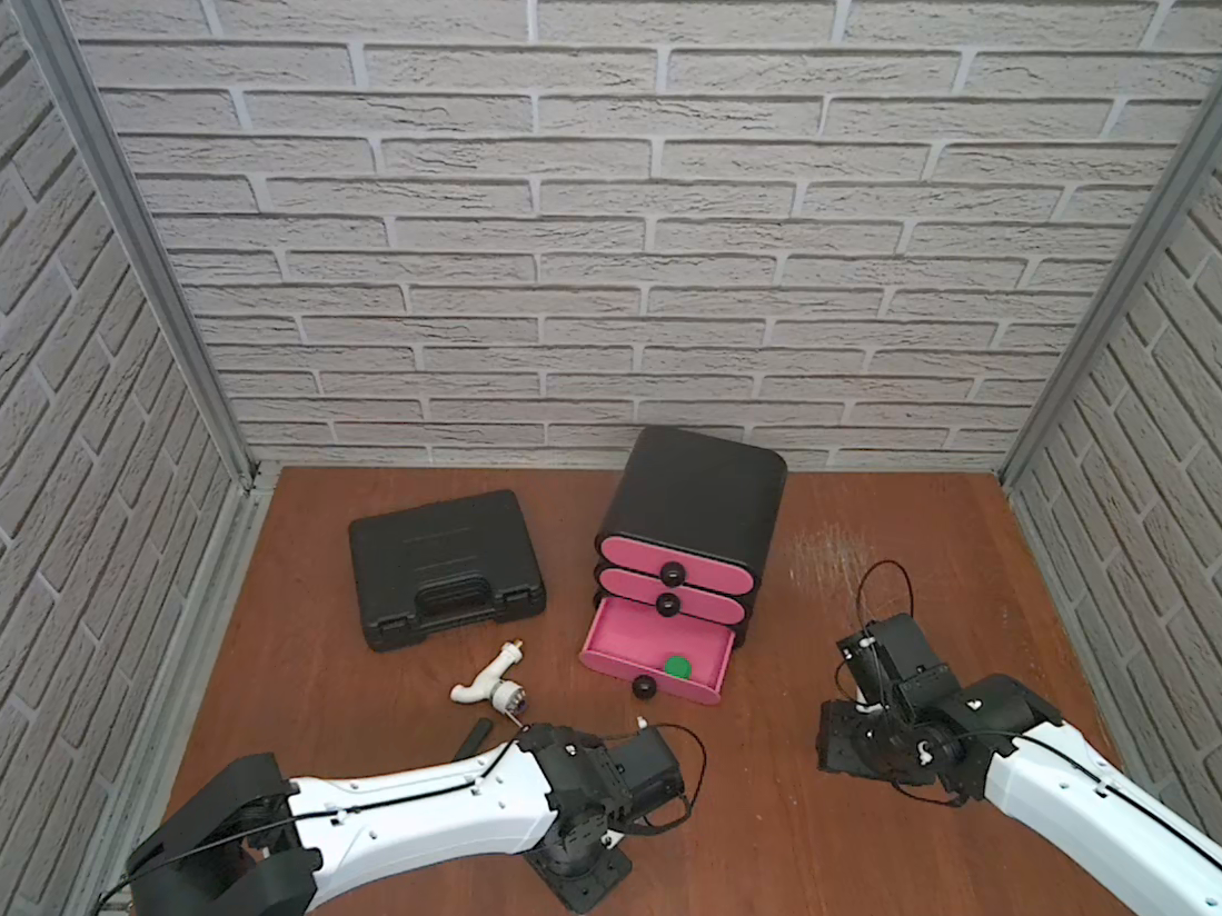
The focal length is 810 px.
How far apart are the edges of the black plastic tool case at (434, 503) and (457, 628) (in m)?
0.19
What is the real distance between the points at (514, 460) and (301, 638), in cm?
42.3
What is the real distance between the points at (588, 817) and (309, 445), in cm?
86.9
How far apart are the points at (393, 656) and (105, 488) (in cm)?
38.1
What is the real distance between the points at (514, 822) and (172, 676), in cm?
72.1
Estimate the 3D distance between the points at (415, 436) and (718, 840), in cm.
72.2
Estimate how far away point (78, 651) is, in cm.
87.2
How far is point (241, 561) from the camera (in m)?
1.14
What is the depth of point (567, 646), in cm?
103.3
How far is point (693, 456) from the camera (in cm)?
101.5
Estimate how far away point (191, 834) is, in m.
0.46
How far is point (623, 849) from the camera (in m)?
0.73
